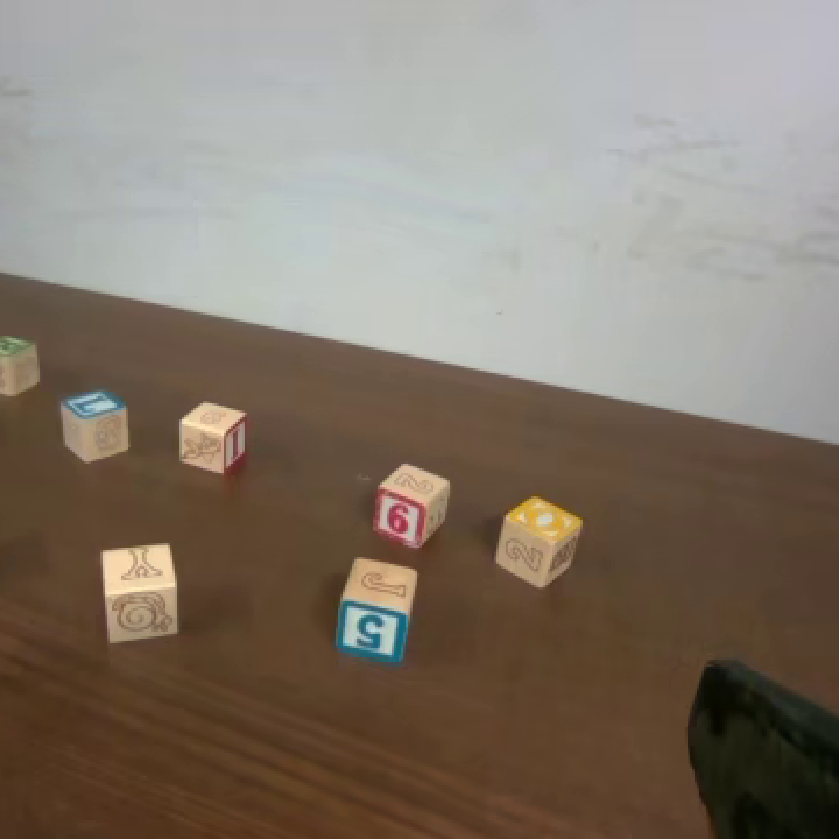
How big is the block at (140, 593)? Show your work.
True size ≈ 3.9 cm
Edge pixels: (136, 549), (144, 637)
Apparent size = √((144 − 136)² + (637 − 549)²) = 88 px
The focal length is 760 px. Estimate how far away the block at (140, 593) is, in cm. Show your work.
Depth = focal length × true size / apparent size = 760 × 3.9 / 88 = 33.7 cm
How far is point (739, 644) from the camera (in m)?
0.367
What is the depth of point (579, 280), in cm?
57.7
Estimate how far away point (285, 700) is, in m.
0.314
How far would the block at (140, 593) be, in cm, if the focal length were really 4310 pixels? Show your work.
Depth = focal length × true size / apparent size = 4310 × 3.9 / 88 = 191.0 cm
